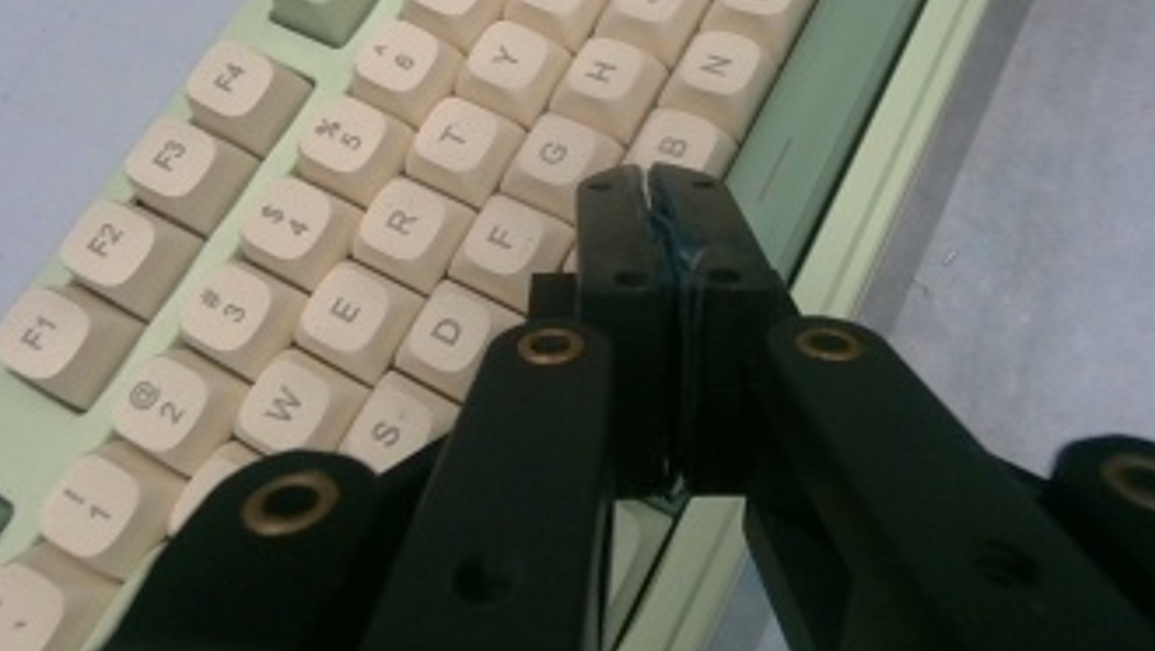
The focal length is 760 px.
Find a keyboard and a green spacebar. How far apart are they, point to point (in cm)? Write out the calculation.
Keyboard: at (526, 22), depth ≈ 15.1 cm
Green spacebar: at (824, 96), depth ≈ 13.6 cm
Difference in the image plane ≈ 5.8 cm
Depth difference = 15.1 - 13.6 = 1.5 cm
Straight-line distance = sqrt(difference in the image plane^2 + depth difference^2) = sqrt(5.8^2 + 1.5^2) = 6.0 cm
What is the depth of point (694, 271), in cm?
8.4
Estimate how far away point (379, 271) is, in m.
0.14
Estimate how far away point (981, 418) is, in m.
0.14
